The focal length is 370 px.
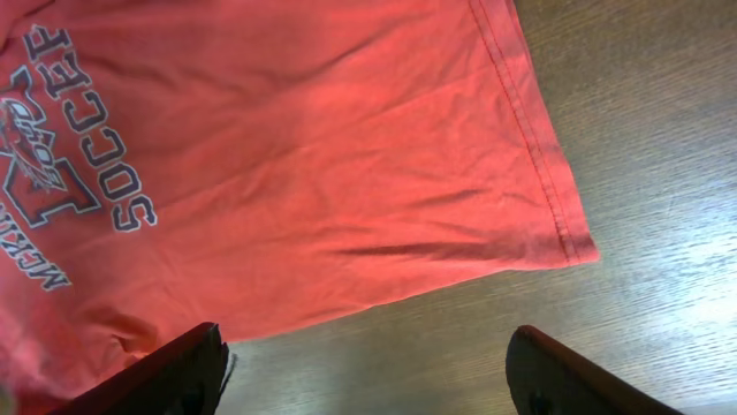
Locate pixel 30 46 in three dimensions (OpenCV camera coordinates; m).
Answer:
(-0.307, -0.146, 0.340)

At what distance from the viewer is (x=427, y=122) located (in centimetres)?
26.0

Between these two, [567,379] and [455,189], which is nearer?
[567,379]

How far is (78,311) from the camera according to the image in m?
0.403

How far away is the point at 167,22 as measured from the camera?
0.975ft

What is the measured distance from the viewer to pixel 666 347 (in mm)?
251

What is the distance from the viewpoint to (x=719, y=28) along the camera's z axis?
206mm

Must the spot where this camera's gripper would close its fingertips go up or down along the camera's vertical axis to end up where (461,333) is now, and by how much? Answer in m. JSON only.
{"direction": "down", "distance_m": 0.064}

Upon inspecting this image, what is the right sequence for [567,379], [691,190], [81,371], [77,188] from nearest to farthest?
[567,379]
[691,190]
[77,188]
[81,371]

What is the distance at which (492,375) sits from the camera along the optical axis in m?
0.290

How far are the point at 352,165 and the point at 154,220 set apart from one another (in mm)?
204

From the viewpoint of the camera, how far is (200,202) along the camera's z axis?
1.078 feet

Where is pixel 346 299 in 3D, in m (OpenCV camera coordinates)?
(-0.016, 0.077, 0.309)

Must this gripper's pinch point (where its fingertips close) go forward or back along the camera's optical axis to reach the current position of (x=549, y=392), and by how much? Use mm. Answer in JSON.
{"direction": "back", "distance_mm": 19}

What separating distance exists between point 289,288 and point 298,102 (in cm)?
15.6

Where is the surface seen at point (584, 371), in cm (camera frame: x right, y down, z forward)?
(4.0, 3.0, 6.7)

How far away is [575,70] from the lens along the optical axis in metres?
0.229

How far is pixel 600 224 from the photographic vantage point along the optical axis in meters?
0.245

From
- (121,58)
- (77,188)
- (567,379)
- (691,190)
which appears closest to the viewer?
(567,379)

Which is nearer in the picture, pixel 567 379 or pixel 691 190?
pixel 567 379

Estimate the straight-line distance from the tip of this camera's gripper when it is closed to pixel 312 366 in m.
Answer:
0.268

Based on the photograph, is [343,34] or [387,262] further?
[387,262]

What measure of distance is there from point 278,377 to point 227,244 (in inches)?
5.28

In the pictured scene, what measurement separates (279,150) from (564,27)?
213mm

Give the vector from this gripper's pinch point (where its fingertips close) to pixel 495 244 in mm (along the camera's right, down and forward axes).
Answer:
(93, -7, 170)

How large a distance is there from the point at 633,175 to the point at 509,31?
0.393 feet
